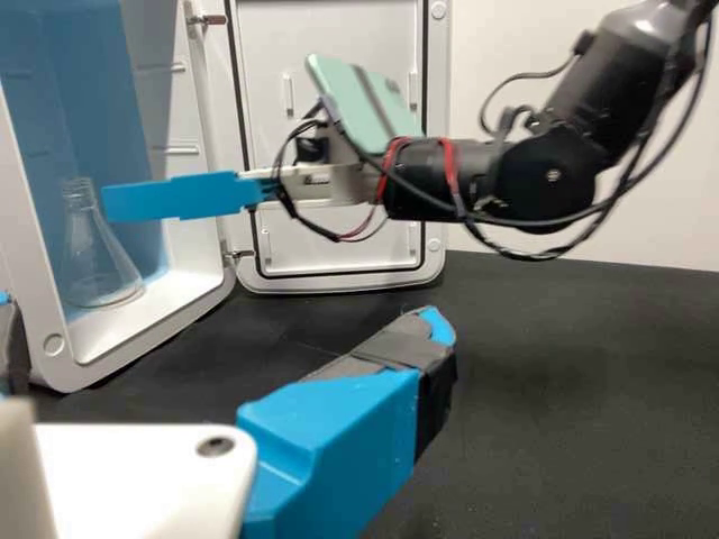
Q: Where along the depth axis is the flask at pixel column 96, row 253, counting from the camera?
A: I'd say 22.1 inches.
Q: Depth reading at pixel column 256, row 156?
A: Depth: 23.3 inches.
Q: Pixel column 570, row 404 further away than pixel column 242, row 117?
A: No.
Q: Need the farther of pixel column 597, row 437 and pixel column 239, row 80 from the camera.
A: Looks like pixel column 239, row 80.
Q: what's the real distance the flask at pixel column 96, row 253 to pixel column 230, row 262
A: Approximately 5.8 inches.
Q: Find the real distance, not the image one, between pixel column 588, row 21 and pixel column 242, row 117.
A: ~17.4 inches
